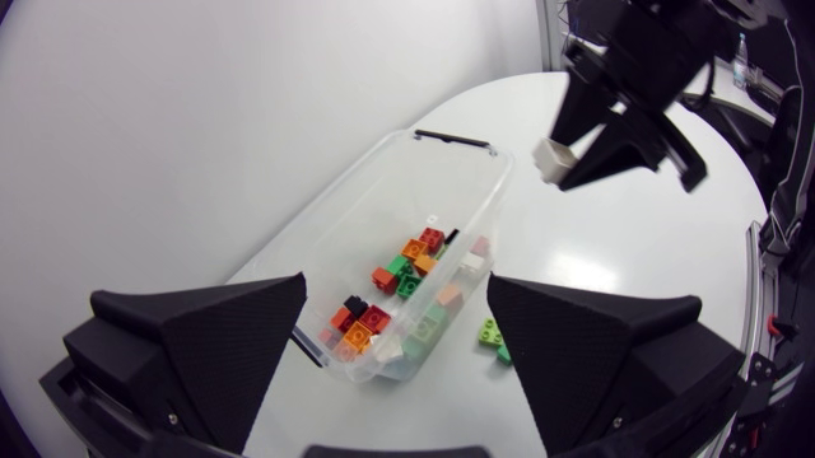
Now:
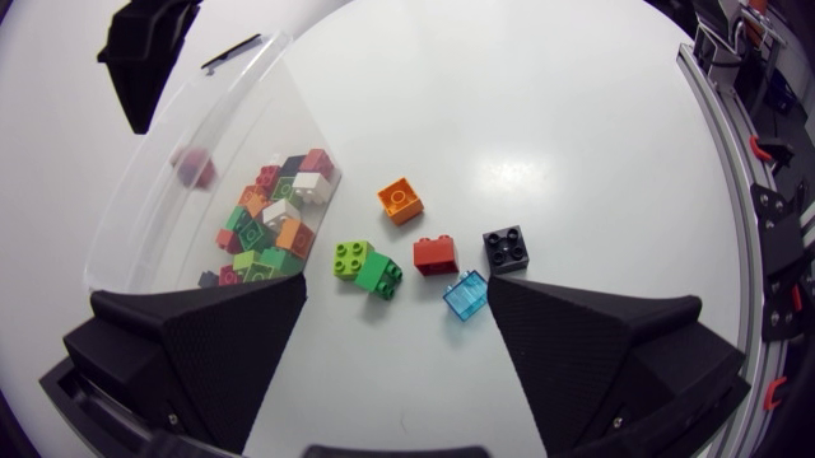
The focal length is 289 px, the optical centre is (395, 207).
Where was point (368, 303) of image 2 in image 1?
[494, 363]
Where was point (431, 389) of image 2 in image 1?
[515, 431]
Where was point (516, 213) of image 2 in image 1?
hidden
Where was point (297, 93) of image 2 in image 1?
[501, 202]
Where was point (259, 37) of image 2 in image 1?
[489, 147]
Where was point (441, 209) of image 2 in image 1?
hidden
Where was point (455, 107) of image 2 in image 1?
[586, 237]
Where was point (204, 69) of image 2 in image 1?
[415, 133]
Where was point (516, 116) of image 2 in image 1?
[624, 260]
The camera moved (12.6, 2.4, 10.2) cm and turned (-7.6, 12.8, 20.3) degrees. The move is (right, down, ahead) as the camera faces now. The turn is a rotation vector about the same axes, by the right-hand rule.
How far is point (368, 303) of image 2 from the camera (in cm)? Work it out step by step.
In image 1: (494, 363)
Lens distortion: too large to triangulate
Estimated depth ≈ 24.7 cm
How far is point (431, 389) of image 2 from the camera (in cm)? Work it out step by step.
In image 1: (515, 431)
Lens distortion: too large to triangulate
Estimated depth ≈ 19.3 cm
